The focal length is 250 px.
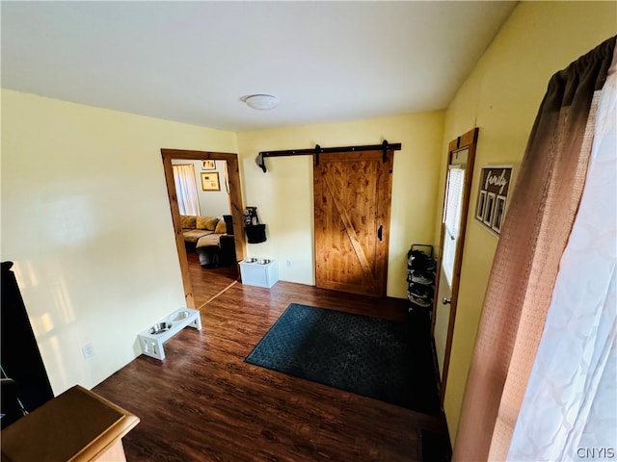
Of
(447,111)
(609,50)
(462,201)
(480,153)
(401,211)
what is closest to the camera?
(609,50)

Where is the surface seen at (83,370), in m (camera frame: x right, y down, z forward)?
(-1.92, 1.19, 2.14)

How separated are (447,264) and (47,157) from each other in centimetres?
329

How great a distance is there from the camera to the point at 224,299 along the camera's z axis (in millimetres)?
3680

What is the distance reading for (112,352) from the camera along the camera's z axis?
2355mm

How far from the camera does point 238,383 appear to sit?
2219 mm

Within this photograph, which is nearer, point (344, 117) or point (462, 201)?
point (462, 201)

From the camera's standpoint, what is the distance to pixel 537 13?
86cm

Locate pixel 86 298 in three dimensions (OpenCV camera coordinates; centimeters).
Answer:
(-187, 57, 212)

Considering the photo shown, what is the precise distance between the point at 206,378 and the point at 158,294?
1.11 m

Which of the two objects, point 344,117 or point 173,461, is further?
point 344,117

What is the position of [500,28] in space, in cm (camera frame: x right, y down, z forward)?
(88, -93, 115)

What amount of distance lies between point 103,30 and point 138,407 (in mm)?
2518

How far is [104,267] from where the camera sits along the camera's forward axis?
88.5 inches

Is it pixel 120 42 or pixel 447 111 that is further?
pixel 447 111

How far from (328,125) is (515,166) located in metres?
2.68

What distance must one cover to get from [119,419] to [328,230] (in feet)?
10.6

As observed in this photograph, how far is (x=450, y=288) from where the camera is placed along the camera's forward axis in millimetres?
1932

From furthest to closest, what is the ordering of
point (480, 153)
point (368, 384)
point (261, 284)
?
point (261, 284) > point (368, 384) > point (480, 153)

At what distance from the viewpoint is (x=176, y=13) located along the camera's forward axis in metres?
0.96

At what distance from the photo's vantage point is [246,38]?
3.78 ft

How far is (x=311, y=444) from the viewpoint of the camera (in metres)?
1.72

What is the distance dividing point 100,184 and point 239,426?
2.28m
